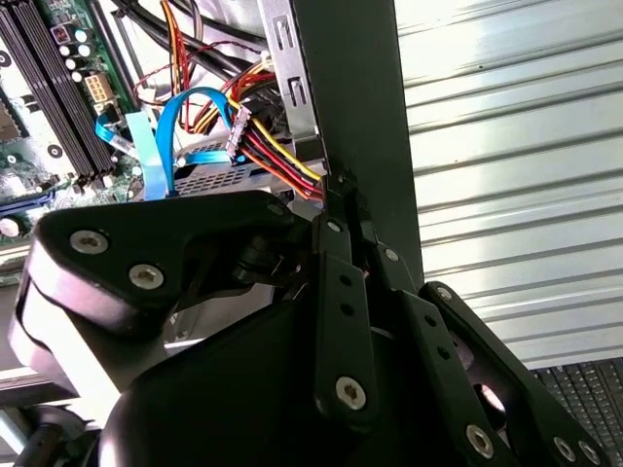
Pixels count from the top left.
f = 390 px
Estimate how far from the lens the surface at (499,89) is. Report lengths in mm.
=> 321 mm.
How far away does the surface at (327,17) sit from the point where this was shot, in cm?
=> 14.2 cm.
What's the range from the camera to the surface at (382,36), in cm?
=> 14.5 cm.
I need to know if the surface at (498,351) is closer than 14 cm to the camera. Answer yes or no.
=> Yes.
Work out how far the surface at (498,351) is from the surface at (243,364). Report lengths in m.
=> 0.071 m.
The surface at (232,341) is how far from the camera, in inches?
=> 2.9 in.
